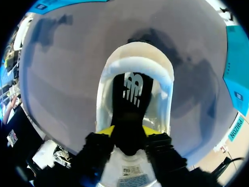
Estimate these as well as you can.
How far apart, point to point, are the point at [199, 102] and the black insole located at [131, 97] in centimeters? 20.4 centimeters
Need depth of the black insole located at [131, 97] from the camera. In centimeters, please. 12.9 centimeters
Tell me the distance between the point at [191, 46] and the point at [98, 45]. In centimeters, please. 20.5 centimeters
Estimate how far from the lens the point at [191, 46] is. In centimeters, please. 12.3 centimeters
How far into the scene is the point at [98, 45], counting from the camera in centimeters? 14.3 centimeters
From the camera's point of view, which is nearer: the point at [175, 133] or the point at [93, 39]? the point at [93, 39]
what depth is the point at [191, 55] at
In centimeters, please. 13.1 centimeters
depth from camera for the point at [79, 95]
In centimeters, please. 18.2 centimeters
